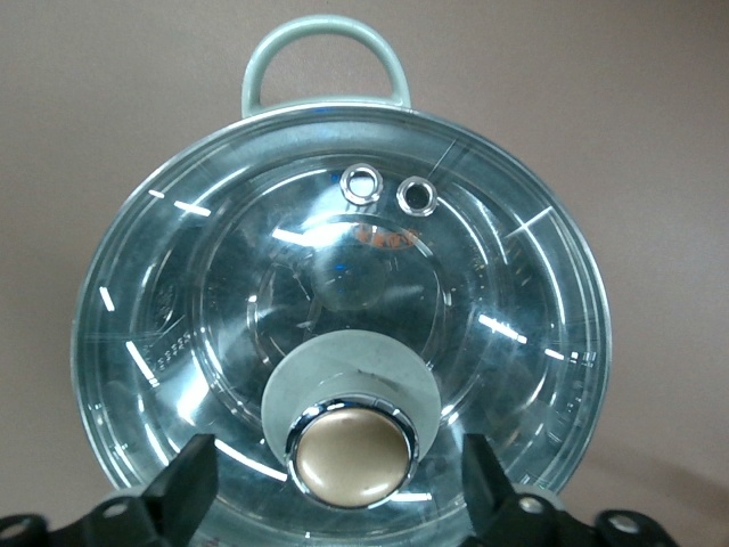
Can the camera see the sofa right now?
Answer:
no
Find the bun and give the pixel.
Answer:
I don't see a bun.
Where in the image can you see a tan knob?
Answer:
(351,456)
